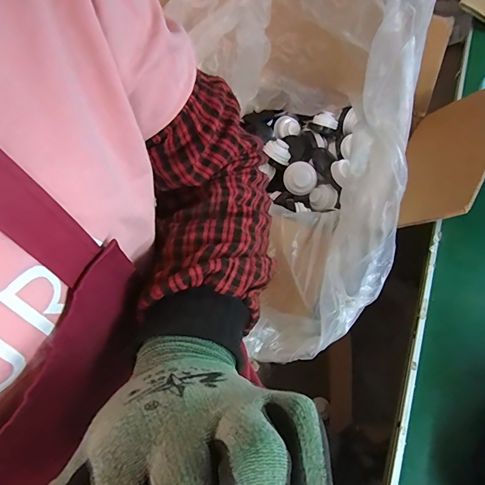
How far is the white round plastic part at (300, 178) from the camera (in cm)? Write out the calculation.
Opposite edges: (299, 161), (299, 196)
Actual size ≈ 8.1 cm
Size in the image = 196 - 161 = 35 px
Focal length ≈ 380 px
Distance = focal length × actual size / size in the image = 380 × 8.1 / 35 = 87.9 cm
